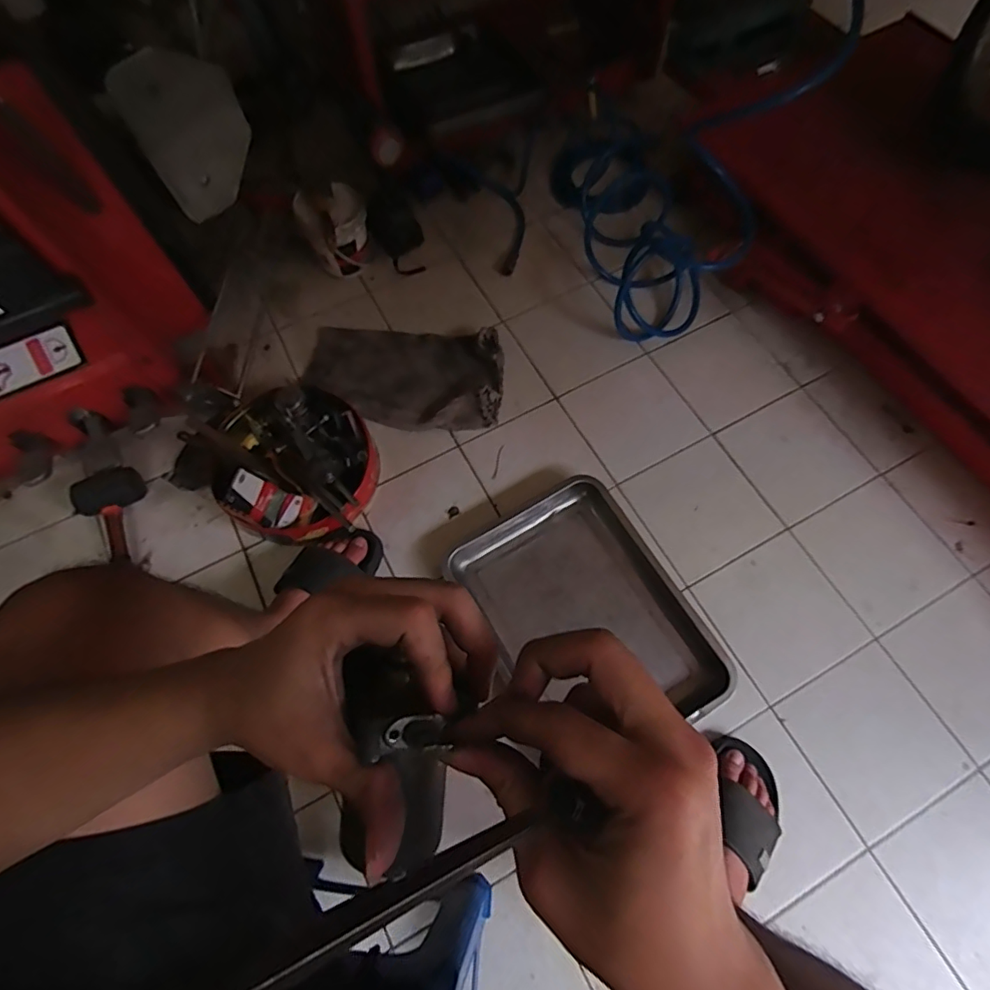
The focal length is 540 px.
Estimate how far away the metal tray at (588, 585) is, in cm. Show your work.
Opposite edges: (535, 500), (694, 722)
Real span ≈ 40.9 cm
Span in the image = √((694 - 535)² + (722 - 500)²) = 273 px
Depth = focal length × real span / span in the image = 540 × 40.9 / 273 = 80.9 cm
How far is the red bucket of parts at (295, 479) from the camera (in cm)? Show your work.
Opposite edges: (216, 465), (380, 464)
Real span ≈ 26.5 cm
Span in the image = √((380 - 216)² + (465 - 464)²) = 164 px
Depth = focal length × real span / span in the image = 540 × 26.5 / 164 = 87.3 cm
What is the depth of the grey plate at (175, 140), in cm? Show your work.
Opposite edges: (134, 53), (235, 202)
Real span ≈ 27.4 cm
Span in the image = √((235 - 134)² + (202 - 53)²) = 180 px
Depth = focal length × real span / span in the image = 540 × 27.4 / 180 = 82.2 cm
